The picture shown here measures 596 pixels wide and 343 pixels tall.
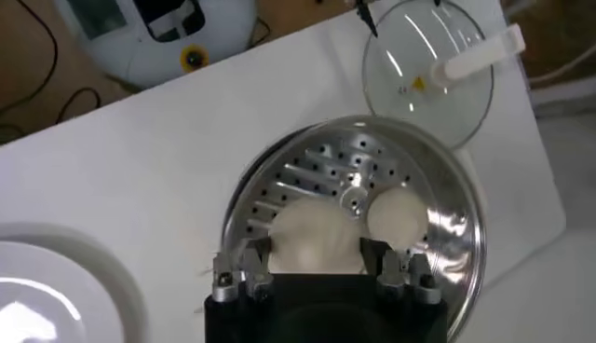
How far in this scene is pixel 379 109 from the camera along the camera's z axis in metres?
0.55

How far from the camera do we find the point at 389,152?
15.51 inches

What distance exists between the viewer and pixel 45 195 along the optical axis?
423 mm

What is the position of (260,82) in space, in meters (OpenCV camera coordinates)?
(-0.067, -0.147, 0.497)

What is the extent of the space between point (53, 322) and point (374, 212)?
47.1 centimetres

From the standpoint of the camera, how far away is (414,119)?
0.57 meters

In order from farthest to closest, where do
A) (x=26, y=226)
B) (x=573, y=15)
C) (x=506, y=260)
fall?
(x=573, y=15) > (x=506, y=260) > (x=26, y=226)

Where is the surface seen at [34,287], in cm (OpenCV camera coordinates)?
(-36.8, 15.8, 41.8)

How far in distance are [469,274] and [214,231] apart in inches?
14.32

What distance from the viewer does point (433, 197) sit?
0.41 m

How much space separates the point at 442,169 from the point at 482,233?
8.6cm

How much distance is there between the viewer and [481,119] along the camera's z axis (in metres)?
0.62

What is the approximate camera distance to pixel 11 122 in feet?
3.32

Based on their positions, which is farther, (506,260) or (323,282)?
(506,260)

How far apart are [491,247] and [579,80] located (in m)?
0.97

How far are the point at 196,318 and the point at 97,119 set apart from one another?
33.7cm

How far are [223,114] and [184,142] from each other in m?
0.07

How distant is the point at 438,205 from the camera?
1.332 feet

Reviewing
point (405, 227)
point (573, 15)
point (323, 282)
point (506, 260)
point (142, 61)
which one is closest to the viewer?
point (323, 282)

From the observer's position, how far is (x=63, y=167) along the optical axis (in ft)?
1.40

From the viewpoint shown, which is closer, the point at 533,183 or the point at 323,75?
the point at 323,75

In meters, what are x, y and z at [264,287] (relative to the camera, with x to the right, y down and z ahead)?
(-0.018, 0.055, 0.146)

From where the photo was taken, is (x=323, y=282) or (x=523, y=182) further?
(x=523, y=182)
